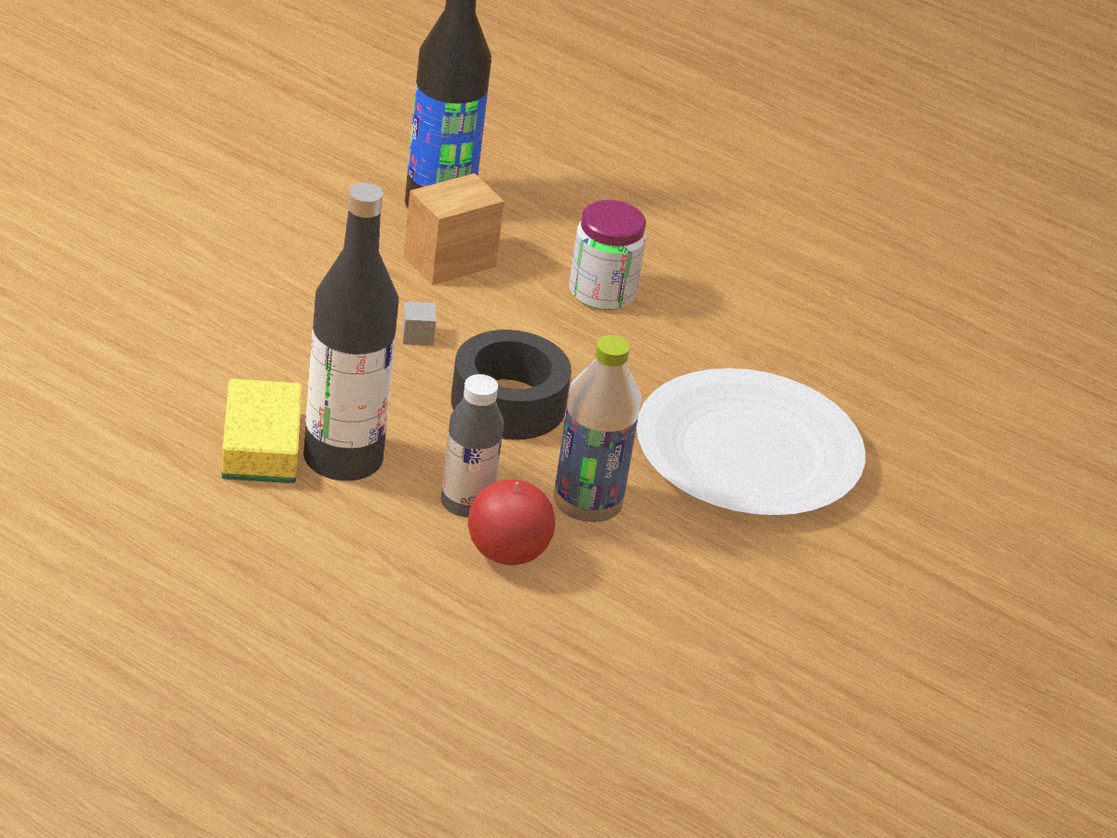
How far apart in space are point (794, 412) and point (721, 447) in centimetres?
9.6

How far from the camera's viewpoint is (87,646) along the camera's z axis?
228.4cm

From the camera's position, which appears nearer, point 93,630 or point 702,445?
point 93,630

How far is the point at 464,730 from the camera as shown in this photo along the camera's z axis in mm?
2259

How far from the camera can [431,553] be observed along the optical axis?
243.0 centimetres

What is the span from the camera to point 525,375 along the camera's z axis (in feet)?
8.661

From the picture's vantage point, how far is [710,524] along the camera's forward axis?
98.77 inches

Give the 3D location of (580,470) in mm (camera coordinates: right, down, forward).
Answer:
(20, 48, 2457)

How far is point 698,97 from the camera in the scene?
3114mm

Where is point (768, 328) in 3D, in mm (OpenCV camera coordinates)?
(219, -95, 2768)

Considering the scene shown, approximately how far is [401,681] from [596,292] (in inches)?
23.43

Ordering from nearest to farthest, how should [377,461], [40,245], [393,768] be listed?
[393,768] < [377,461] < [40,245]

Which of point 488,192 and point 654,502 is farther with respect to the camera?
point 488,192

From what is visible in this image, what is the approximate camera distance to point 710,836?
2196mm

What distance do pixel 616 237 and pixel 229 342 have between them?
405 millimetres

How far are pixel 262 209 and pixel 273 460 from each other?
450 mm

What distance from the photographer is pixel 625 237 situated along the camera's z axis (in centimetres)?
270.2
